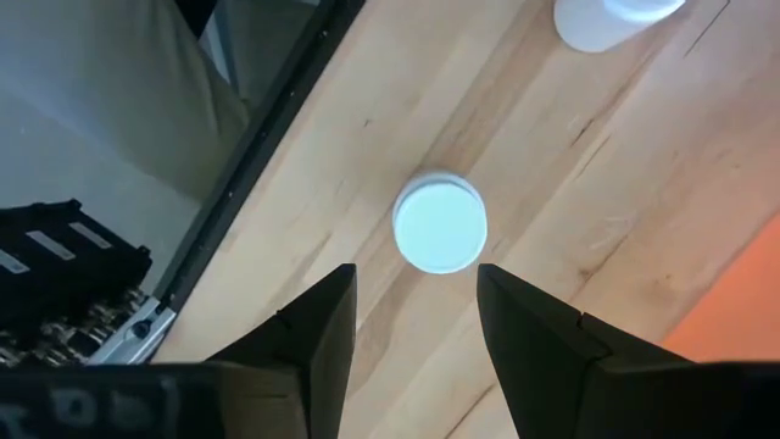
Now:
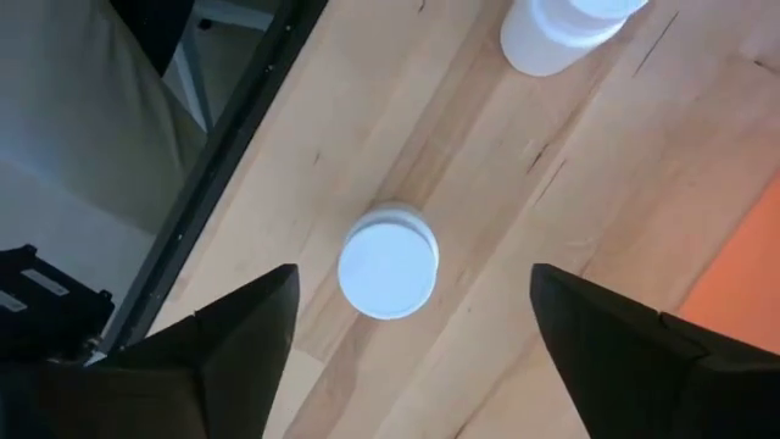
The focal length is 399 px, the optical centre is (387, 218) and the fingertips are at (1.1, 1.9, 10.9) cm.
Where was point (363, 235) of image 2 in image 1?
[420, 193]
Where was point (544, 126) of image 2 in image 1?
[591, 101]
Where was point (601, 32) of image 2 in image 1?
[661, 8]
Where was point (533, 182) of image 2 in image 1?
[575, 156]
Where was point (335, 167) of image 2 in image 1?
[383, 134]
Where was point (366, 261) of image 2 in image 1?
[423, 215]
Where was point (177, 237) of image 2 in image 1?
[228, 194]
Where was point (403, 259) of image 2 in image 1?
[456, 217]
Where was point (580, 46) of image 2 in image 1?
[638, 22]
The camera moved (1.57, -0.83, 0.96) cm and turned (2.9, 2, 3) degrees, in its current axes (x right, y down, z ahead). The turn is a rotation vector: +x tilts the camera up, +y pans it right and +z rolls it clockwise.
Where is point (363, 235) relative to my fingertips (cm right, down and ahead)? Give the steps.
Match in image 1: (420, 193)
Lens distortion: small
Corrected for the turn = (420, 193) rotated by (-2.9, -2, -3) degrees = (405, 212)
Shift in x = 405 - 363 = 42 px
Pixels from centre = 405 - 387 = 18 px
Depth = (focal length * move right - pixels from centre * move ahead) / shift = (399 * 1.57 - 18 * 0.96) / 42 = (626.43 - 17.28) / 42 = 609.15 / 42 = 14.5 cm
Right of the camera = (x - centre x) * depth / focal length = (363 - 387) * 14.5 / 399 = -0.9 cm
Down from the camera = (y - centre y) * depth / focal length = (235 - 218) * 14.5 / 399 = 0.6 cm
From the fingertips = (right, down, depth) - fingertips = (-0.9, 0.6, 14.5) - (1.1, 1.9, 10.9) = (-2.0, -1.3, 3.6) cm
Would the fingertips close on that exact spot? no
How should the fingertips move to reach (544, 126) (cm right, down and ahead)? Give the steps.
Match in image 1: (591, 101)
Lens distortion: small, but the shift is too small to rely on once the turn is undone
Depth by eye ~ 20.3 cm
Right of the camera = (x - centre x) * depth / focal length = (544 - 387) * 20.3 / 399 = 8.0 cm
Down from the camera = (y - centre y) * depth / focal length = (126 - 218) * 20.3 / 399 = -4.7 cm
From the fingertips = (right, down, depth) - fingertips = (8.0, -4.7, 20.3) - (1.1, 1.9, 10.9) = (6.9, -6.6, 9.4) cm
Would the fingertips close on that exact spot? no
